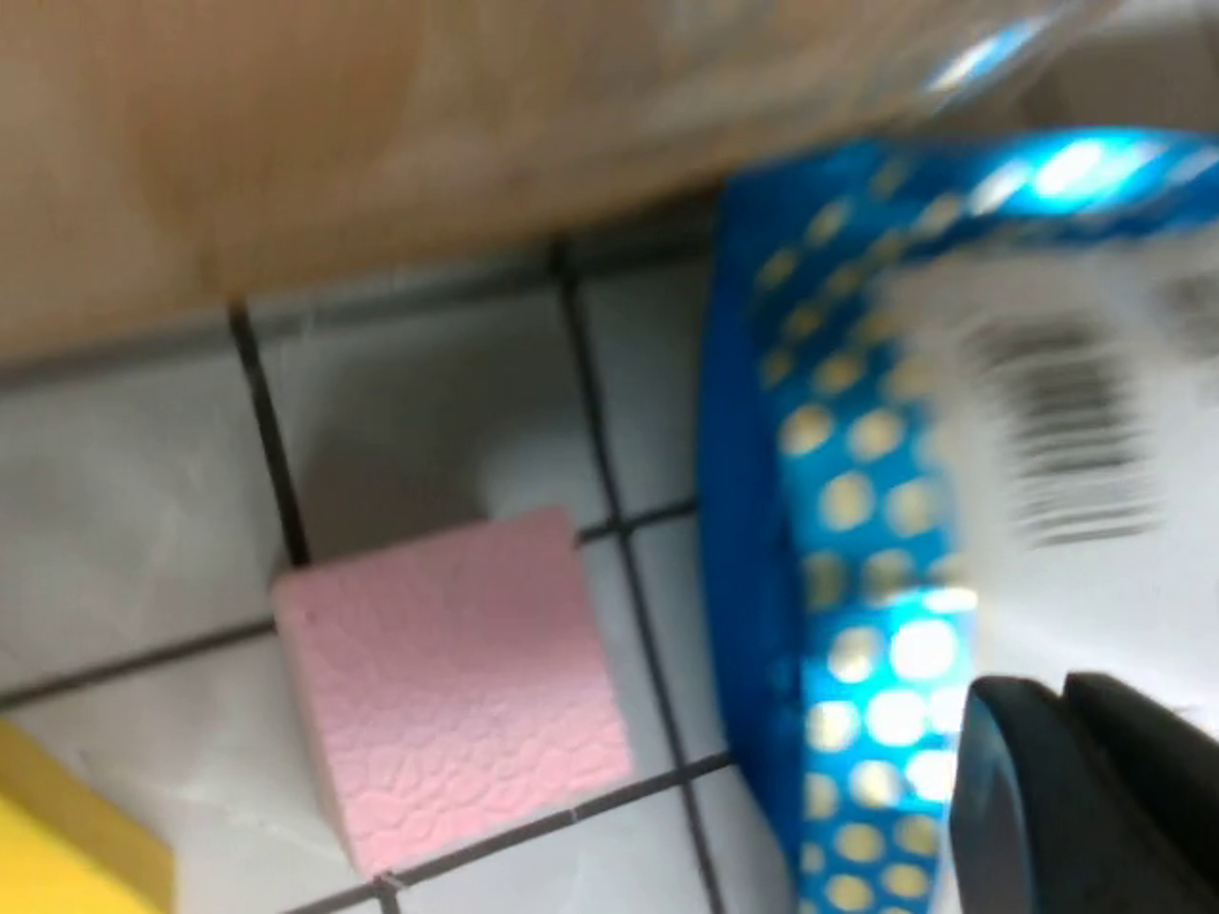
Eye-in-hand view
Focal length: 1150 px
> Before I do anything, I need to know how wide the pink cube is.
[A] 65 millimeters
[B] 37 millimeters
[B]
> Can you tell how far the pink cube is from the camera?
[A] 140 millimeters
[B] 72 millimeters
[A]
